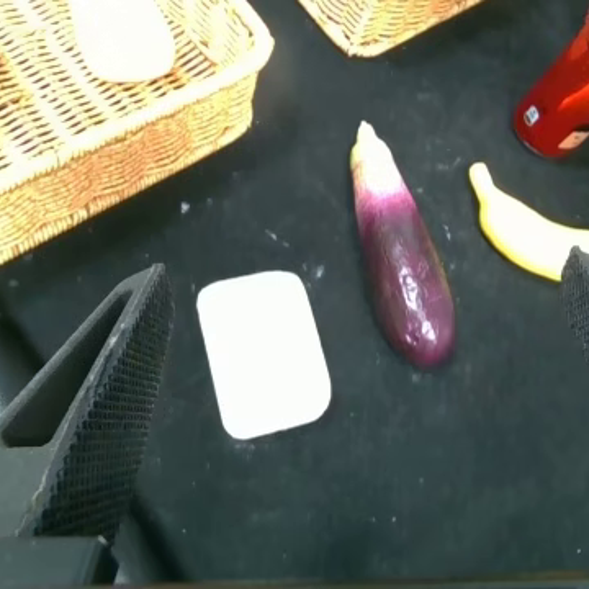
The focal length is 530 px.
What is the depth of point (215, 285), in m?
0.290
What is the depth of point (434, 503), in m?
0.298
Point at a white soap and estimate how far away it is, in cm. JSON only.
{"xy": [264, 354], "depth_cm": 28.1}
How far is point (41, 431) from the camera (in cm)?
7.8
